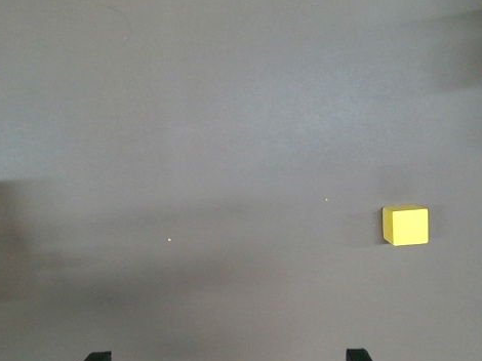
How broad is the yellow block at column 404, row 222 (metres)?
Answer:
0.062
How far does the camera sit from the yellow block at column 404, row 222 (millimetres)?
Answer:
552
